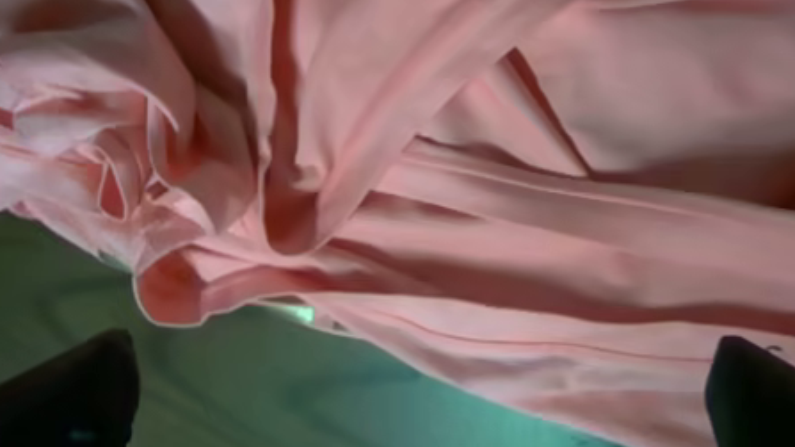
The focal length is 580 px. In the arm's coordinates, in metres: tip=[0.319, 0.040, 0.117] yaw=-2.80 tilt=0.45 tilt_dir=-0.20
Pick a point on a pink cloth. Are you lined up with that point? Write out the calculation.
Pink cloth: pixel (493, 118)
Going straight down, the gripper lands at: (551, 212)
Gap right in the image ≈ -0.022 m
Gap up in the image ≈ 0.030 m
Image right, in the arm's axes = (cos(yaw), sin(yaw)) = (cos(-2.80), sin(-2.80)) = (-0.942, -0.335)
Image up, in the arm's axes = (-sin(yaw), cos(yaw)) = (0.335, -0.942)
Move = gap right * image right + gap up * image up = -0.022 * (-0.942, -0.335) + 0.030 * (0.335, -0.942) = (0.031, -0.021) m
Goal = tip + move = (0.319, 0.040) + (0.031, -0.021) = (0.350, 0.019) m
Length of the move = sqrt(0.031^2 + (-0.021)^2) = 0.037 m
Lined up (within 0.02 m)? 0.037 >= 0.02, so no
